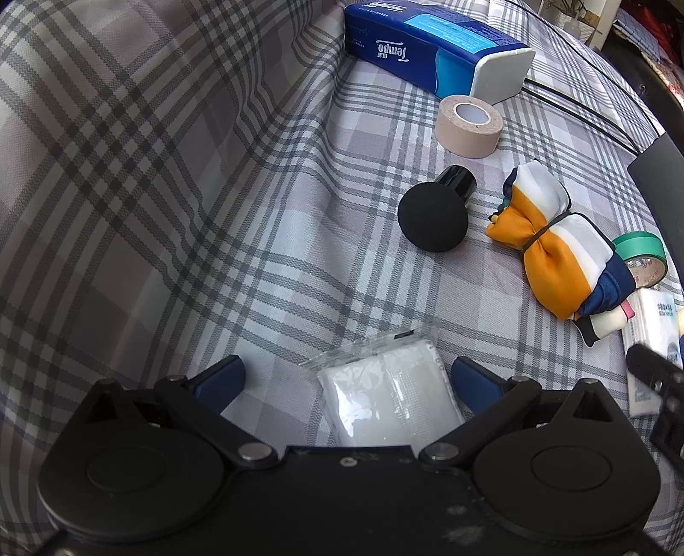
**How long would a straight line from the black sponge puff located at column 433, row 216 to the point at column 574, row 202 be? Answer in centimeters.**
13.3 centimeters

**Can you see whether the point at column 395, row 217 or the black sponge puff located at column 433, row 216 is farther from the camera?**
The point at column 395, row 217 is deeper.

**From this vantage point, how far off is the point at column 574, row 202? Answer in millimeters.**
I'd say 188 millimeters.

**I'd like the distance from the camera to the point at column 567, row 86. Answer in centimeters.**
I'd say 26.3 centimeters.

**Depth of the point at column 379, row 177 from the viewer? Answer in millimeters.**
I'd estimate 193 millimeters.

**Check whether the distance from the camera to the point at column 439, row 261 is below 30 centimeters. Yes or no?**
yes

